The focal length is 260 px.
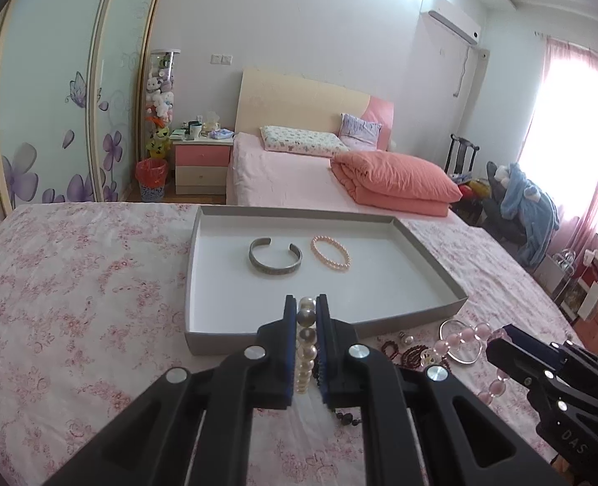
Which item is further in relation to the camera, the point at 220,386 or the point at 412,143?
the point at 412,143

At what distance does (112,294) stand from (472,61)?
3676 millimetres

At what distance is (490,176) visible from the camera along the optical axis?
1685 mm

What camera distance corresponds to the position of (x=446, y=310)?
262mm

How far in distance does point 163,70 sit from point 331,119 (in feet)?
4.93

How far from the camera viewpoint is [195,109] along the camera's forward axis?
1.82 meters

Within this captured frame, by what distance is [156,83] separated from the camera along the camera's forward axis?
1.42m

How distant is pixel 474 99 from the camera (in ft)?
7.15

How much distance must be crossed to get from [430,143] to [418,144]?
19.7 centimetres

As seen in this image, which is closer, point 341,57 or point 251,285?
point 251,285

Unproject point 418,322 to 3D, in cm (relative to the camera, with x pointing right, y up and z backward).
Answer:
(13.4, -9.0, -25.6)

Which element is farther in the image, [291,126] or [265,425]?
[291,126]

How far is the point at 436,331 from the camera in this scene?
26.4cm

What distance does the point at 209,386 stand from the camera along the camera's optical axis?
69 millimetres

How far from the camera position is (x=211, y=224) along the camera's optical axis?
0.34 metres

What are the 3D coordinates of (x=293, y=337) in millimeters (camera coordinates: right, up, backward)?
(-2, -35, -91)

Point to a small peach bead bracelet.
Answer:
(330,253)

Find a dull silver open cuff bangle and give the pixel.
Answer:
[274,256]

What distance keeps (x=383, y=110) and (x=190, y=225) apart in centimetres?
240.3
